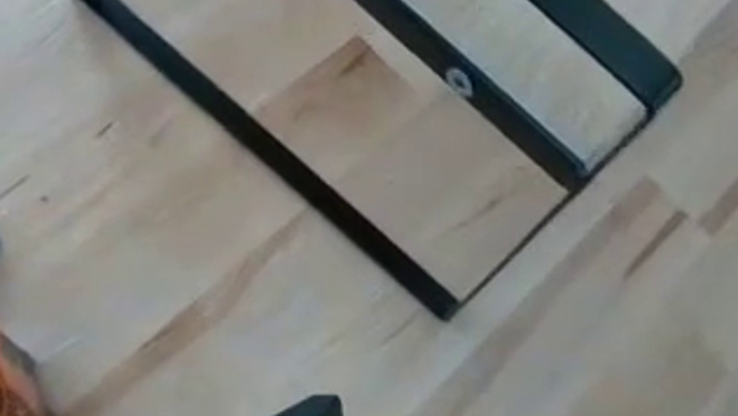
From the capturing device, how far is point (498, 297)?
30.5 centimetres

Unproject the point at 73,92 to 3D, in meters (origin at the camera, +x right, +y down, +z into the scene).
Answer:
(-0.112, -0.043, 0.315)

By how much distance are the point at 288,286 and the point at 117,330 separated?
0.205 ft

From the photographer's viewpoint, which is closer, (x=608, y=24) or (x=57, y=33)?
(x=608, y=24)

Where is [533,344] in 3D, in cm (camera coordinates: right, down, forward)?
(6.7, 5.6, 30.0)

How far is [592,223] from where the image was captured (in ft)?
1.058

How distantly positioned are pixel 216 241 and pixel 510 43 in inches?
6.50

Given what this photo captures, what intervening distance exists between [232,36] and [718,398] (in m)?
0.255

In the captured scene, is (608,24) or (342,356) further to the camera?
(342,356)

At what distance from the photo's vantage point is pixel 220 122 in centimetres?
31.8

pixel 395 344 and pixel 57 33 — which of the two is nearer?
pixel 395 344

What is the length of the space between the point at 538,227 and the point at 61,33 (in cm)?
20.4

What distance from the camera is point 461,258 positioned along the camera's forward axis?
310 mm

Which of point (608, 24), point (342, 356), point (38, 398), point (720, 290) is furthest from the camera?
point (720, 290)

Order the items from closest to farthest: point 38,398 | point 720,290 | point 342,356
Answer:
point 38,398
point 342,356
point 720,290

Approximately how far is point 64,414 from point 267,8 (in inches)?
7.11

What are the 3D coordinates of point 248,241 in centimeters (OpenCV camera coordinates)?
(-4.5, 1.4, 30.2)

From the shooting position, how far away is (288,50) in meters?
0.333

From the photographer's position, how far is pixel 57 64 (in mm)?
318

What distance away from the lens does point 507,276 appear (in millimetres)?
309

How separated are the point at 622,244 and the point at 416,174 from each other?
0.095m

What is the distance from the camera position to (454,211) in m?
0.316

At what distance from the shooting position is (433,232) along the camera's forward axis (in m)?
0.312
